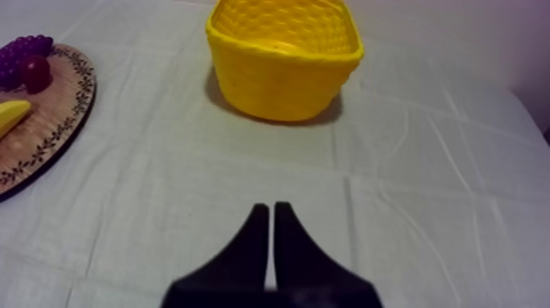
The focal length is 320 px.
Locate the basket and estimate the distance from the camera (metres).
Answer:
[281, 56], 0.299 metres

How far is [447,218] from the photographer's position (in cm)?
34.4

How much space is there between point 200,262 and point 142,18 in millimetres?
452

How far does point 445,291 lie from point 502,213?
18.1cm

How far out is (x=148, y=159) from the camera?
311mm

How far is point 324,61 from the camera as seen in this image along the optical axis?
30.8 cm

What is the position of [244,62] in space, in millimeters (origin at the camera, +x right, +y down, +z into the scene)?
(-40, -93, 309)

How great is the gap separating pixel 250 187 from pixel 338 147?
0.413 feet

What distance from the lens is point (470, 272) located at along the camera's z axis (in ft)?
0.982

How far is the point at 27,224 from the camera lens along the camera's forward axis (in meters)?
0.226

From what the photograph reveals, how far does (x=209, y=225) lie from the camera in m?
0.280

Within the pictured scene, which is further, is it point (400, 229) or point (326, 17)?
point (326, 17)

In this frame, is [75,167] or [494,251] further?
[494,251]

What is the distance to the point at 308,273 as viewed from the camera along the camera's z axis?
78 mm

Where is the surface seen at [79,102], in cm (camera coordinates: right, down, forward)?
(-24.6, -6.3, 32.3)

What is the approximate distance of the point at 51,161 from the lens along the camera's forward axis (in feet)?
0.909

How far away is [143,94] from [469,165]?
18.42 inches

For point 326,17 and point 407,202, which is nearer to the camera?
point 407,202
